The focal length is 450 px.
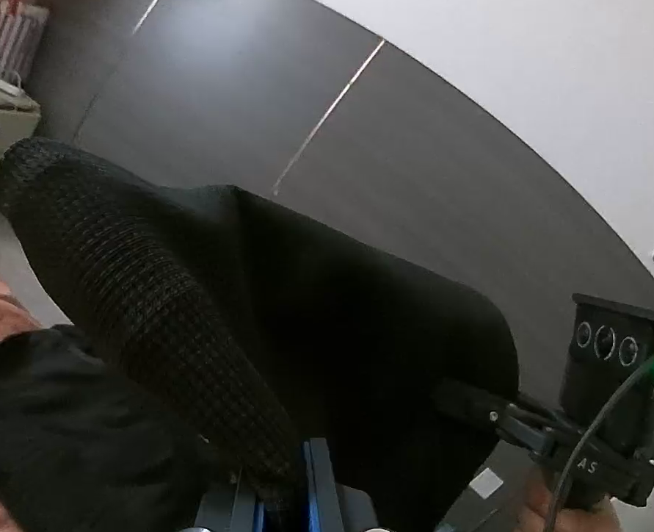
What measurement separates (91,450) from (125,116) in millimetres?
1140

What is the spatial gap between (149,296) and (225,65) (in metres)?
1.22

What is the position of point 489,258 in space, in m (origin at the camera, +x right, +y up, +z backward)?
(0.403, 0.028, -1.078)

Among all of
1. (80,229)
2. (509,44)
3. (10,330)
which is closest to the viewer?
(80,229)

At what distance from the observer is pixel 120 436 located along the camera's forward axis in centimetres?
38.6

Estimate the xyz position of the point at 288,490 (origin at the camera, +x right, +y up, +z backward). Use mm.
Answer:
(-8, -50, -92)

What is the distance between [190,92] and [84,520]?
3.753ft

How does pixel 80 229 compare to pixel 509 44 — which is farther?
pixel 509 44

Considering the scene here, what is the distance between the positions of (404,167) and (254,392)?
1053mm

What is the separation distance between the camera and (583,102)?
3.194 ft

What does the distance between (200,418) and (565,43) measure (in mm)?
1253

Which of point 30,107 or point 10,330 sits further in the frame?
point 30,107

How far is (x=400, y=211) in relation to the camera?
1110mm

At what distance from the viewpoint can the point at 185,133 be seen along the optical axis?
119.6 centimetres

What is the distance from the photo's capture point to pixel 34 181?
89 millimetres

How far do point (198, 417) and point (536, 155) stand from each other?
3.685 ft

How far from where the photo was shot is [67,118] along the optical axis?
126.5 cm

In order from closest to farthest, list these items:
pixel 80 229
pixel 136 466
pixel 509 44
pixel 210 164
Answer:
pixel 80 229
pixel 136 466
pixel 509 44
pixel 210 164

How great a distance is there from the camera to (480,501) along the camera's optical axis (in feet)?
3.77

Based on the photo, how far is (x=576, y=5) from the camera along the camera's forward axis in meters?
0.94

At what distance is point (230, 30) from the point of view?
1.13 meters

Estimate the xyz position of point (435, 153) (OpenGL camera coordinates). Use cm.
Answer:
(26.7, 27.7, -107.2)
